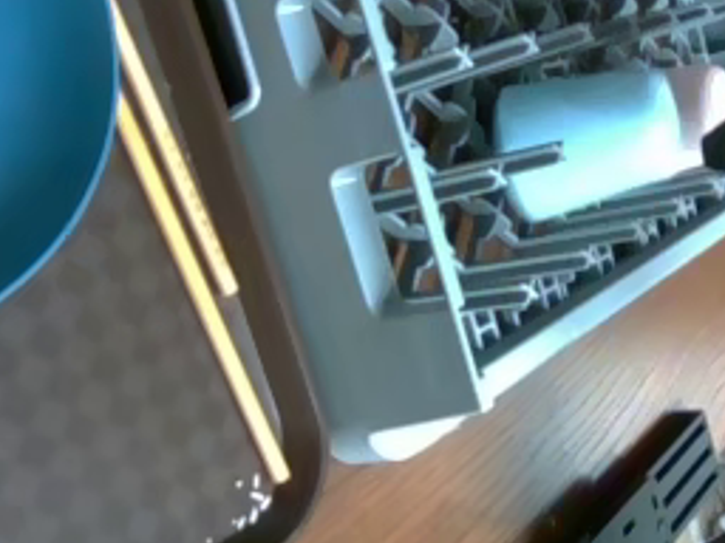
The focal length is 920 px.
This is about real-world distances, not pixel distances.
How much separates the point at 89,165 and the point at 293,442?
0.156 m

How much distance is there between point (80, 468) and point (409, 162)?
0.539ft

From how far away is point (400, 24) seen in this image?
49.7cm

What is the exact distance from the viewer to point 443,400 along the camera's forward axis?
1.232 feet

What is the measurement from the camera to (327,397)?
417 millimetres

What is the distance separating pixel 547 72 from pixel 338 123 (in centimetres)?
24.4

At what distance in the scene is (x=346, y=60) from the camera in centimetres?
36.8

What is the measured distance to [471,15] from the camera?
533 millimetres

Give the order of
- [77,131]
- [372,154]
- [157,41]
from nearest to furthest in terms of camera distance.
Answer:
[77,131] < [372,154] < [157,41]

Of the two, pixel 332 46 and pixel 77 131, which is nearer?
pixel 77 131

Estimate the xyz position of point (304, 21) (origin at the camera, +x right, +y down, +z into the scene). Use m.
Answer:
(-0.021, -0.099, 0.375)

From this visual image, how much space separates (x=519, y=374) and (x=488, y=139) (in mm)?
129

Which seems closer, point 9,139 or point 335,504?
point 9,139

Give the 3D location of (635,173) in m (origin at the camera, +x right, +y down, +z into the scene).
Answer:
(0.141, -0.051, 0.461)

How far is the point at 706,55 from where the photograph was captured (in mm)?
682

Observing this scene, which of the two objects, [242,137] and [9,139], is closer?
[9,139]

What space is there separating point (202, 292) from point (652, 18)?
16.38 inches

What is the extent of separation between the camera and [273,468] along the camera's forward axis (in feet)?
1.342

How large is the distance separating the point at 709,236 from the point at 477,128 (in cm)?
27.6

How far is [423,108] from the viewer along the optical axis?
1.634 feet

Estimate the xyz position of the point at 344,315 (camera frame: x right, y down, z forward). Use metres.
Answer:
(-0.006, 0.019, 0.397)

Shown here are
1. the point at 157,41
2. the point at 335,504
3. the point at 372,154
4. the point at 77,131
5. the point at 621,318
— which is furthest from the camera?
the point at 621,318

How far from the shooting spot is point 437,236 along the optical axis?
0.358 m
